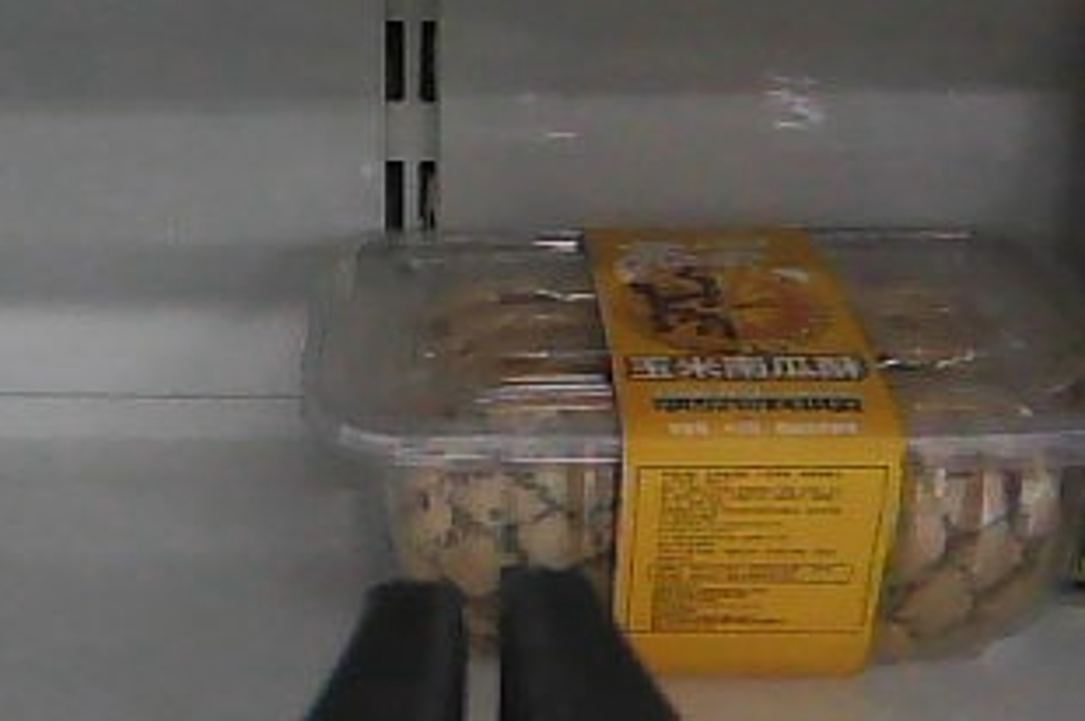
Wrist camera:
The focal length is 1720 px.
The yellow label located at (733,432) appears at a camera distance of 0.452 metres.
The yellow label located at (733,432) is roughly 0.074 metres across.
